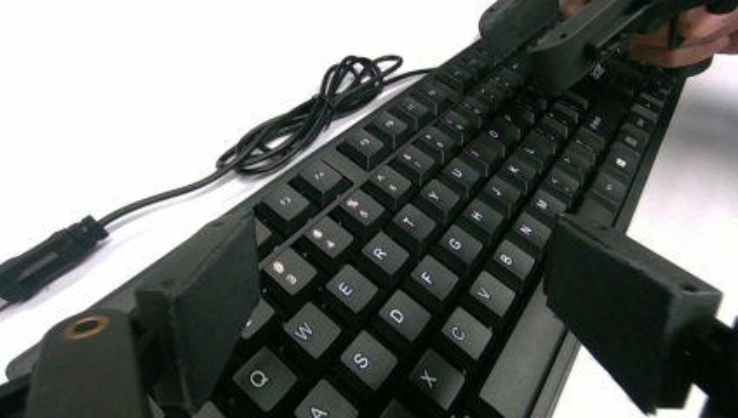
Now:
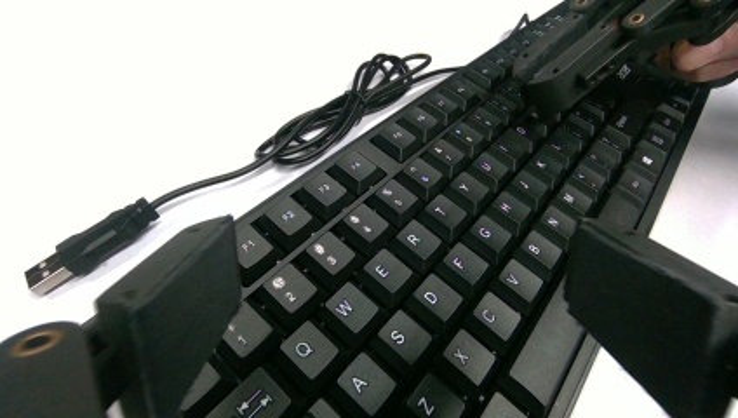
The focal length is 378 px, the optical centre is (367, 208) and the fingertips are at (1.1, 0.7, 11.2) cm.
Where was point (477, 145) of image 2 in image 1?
[448, 150]
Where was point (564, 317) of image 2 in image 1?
[538, 329]
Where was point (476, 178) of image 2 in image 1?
[446, 185]
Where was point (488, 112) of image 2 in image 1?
[460, 115]
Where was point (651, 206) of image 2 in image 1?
[626, 209]
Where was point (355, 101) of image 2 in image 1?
[323, 107]
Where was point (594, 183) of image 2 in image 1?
[568, 188]
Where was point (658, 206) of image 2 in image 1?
[633, 209]
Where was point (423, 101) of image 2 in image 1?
[393, 106]
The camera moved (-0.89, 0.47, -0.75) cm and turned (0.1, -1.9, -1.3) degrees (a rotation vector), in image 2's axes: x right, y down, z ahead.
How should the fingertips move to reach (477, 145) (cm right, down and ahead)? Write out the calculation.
Match in image 1: (448, 150)
Lens distortion: small
Corrected for the turn = (448, 150) rotated by (-0.1, 1.9, 1.3) degrees = (462, 152)
Parallax in x = 462 − 477 = -15 px
Pixels from centre = 462 − 367 = 95 px
Depth = (focal length × move right − pixels from centre × move ahead) / parallax = (378 × (-0.89) − 95 × (-0.75)) / (-15) = (-336.42 − (-71.25)) / (-15) = -265.17 / (-15) = 17.7 cm
Right of the camera = (x − centre x) × depth / focal length = (477 − 367) × 17.7 / 378 = 5.2 cm
Down from the camera = (y − centre y) × depth / focal length = (145 − 208) × 17.7 / 378 = -2.9 cm
From the fingertips = (right, down, depth) − fingertips = (5.2, -2.9, 17.7) − (1.1, 0.7, 11.2) = (4.1, -3.6, 6.5) cm
Between the fingers? no
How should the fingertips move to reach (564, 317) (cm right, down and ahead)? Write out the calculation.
Match in image 1: (538, 329)
Lens distortion: small
Corrected for the turn = (538, 329) rotated by (-0.1, 1.9, 1.3) degrees = (551, 336)
Parallax in y = 336 − 317 = 19 px
Pixels from centre = 336 − 208 = 128 px
Depth = (focal length × move down − pixels from centre × move ahead) / parallax = (378 × 0.47 − 128 × (-0.75)) / 19 = (177.66 − (-96)) / 19 = 273.66 / 19 = 14.4 cm
Right of the camera = (x − centre x) × depth / focal length = (564 − 367) × 14.4 / 378 = 7.5 cm
Down from the camera = (y − centre y) × depth / focal length = (317 − 208) × 14.4 / 378 = 4.2 cm
From the fingertips = (right, down, depth) − fingertips = (7.5, 4.2, 14.4) − (1.1, 0.7, 11.2) = (6.4, 3.5, 3.2) cm
Between the fingers? no
